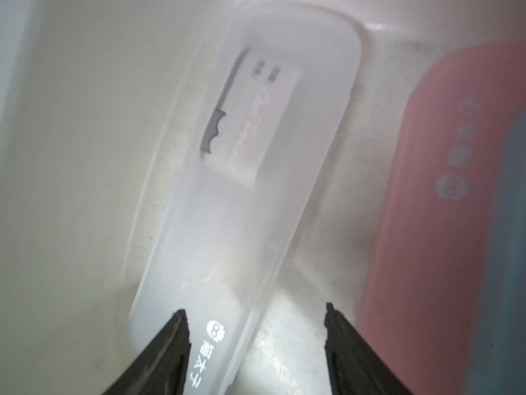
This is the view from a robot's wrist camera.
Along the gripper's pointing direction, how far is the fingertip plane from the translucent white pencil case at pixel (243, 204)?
Something like 4.9 cm.
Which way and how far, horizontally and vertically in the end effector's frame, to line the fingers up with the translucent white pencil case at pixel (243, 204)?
It's 1.0 cm left and 2.8 cm up in the gripper's frame.
